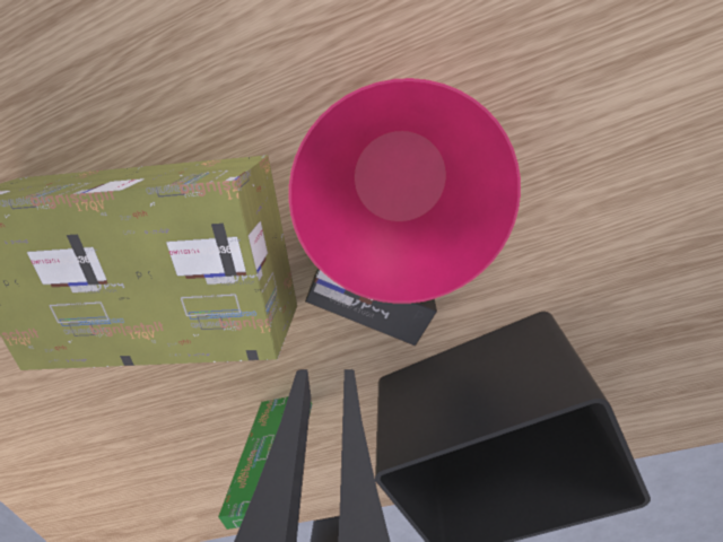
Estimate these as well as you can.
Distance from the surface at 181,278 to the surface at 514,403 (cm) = 24.1 cm
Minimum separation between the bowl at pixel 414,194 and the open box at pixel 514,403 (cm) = 9.2 cm
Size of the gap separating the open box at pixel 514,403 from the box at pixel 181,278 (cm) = 10.7 cm
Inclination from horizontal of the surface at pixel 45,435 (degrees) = 0°
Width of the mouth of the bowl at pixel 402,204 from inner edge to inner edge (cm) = 13.3 cm
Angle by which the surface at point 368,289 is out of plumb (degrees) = 20°
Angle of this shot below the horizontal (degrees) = 63°
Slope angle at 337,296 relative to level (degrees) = 0°
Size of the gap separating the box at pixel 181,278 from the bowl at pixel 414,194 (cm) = 2.7 cm
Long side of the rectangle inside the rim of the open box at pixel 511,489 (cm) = 16.2 cm
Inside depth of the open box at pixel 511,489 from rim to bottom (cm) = 9.9 cm
